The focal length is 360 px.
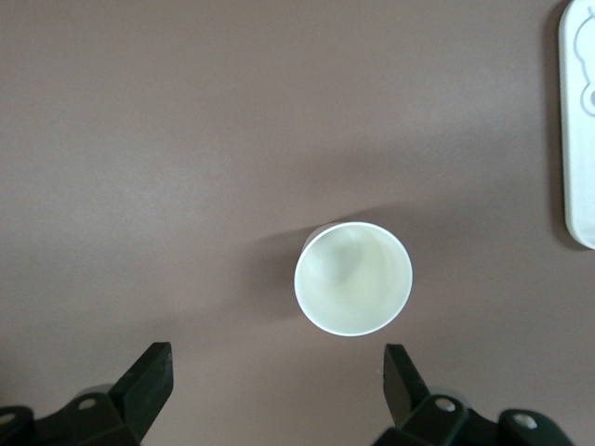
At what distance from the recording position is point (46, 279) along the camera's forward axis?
1.003 feet

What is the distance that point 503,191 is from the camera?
31.9cm

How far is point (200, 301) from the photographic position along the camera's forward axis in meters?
0.32

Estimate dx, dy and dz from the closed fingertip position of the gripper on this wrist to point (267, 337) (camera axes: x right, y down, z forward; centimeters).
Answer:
(-1.9, 3.7, 15.9)

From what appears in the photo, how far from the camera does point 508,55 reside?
305 millimetres

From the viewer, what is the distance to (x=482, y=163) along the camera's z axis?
315mm

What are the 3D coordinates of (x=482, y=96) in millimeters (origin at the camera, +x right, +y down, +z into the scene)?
(157, -113, 308)

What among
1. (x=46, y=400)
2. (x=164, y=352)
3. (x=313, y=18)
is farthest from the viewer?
(x=46, y=400)

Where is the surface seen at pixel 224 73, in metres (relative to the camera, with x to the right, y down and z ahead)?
(-0.062, -0.125, 0.293)

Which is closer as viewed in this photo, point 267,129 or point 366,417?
point 267,129

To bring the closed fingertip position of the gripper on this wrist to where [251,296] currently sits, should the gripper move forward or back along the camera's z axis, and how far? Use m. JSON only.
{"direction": "forward", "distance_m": 0.154}

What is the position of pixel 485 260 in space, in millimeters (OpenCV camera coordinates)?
(169, 31, 326)

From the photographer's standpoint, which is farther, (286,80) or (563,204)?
(563,204)

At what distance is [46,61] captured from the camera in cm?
28.5

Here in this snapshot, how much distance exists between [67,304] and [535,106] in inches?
17.37

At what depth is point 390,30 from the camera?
0.30 m

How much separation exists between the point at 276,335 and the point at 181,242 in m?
0.12

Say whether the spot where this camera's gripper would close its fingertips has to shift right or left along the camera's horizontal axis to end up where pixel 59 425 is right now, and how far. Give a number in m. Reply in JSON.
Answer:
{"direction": "left", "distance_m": 0.058}

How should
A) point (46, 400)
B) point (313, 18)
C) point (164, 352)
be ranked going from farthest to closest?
point (46, 400), point (313, 18), point (164, 352)

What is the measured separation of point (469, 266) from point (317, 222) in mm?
145

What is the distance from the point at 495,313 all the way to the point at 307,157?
226mm

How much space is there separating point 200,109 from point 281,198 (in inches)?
3.90

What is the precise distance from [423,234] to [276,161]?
0.474ft

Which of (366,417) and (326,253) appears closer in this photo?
(326,253)

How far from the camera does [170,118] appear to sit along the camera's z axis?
0.29 m

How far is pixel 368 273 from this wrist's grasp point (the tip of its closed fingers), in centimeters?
16.0

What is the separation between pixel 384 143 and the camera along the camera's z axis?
1.010ft
